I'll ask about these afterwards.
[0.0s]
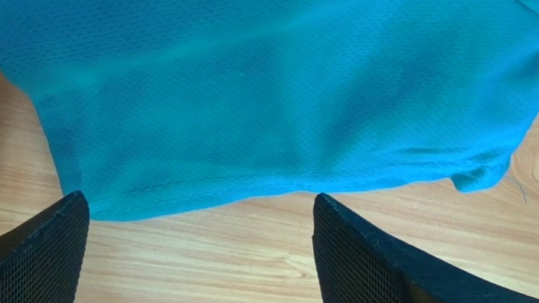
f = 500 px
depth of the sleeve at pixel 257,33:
136 millimetres
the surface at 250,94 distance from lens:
150 millimetres
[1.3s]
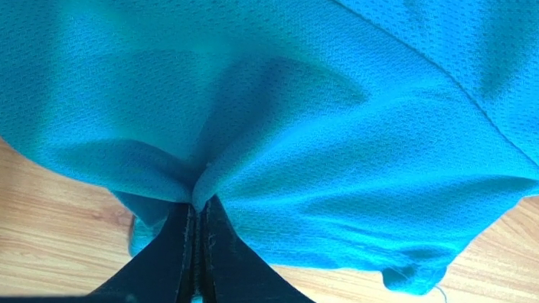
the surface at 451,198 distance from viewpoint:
154 millimetres
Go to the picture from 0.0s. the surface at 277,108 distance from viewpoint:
154 millimetres
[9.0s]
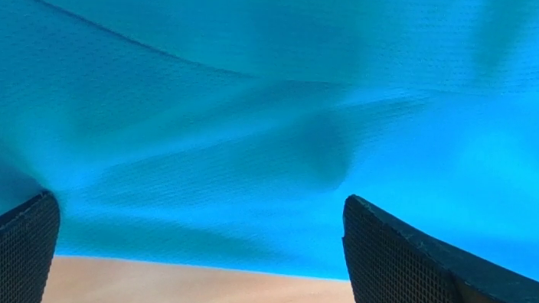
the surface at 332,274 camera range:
208 millimetres
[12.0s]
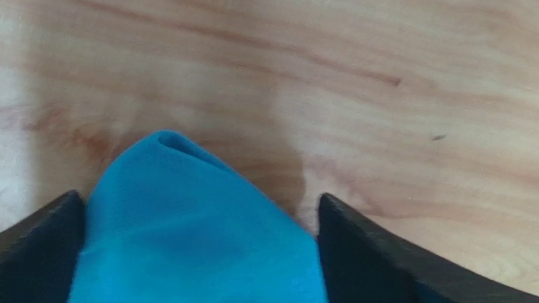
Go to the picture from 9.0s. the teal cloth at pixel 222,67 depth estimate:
126 millimetres
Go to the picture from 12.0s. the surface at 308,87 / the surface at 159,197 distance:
56 millimetres
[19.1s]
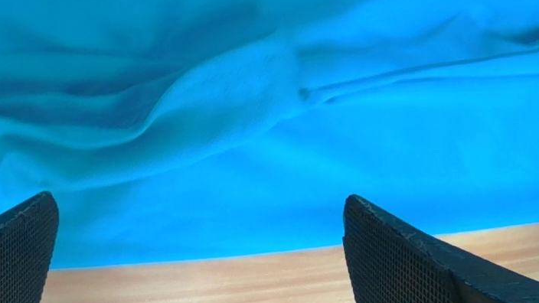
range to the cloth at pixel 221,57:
222 millimetres
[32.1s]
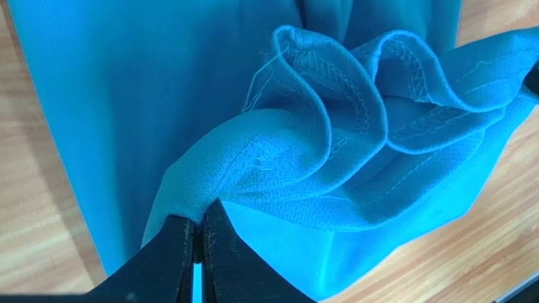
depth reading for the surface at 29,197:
182 millimetres
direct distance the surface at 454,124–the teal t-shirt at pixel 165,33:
106 millimetres
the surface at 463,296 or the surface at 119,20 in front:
the surface at 119,20
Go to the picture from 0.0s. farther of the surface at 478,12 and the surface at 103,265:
the surface at 103,265
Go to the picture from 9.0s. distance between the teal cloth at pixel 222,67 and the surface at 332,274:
114 millimetres
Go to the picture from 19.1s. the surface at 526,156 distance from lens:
356 millimetres
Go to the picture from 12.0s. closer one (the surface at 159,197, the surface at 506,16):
the surface at 159,197
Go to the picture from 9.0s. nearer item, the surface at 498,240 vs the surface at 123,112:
the surface at 123,112
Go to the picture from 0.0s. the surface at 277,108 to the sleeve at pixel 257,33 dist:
27 millimetres
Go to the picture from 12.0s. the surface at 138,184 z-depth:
140 millimetres
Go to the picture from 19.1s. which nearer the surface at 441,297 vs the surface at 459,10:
the surface at 441,297
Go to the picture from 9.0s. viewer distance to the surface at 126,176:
145 millimetres
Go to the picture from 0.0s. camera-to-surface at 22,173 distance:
156 millimetres
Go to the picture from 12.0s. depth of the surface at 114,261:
144 millimetres
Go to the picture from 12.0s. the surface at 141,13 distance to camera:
136 millimetres
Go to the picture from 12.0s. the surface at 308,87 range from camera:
155 millimetres
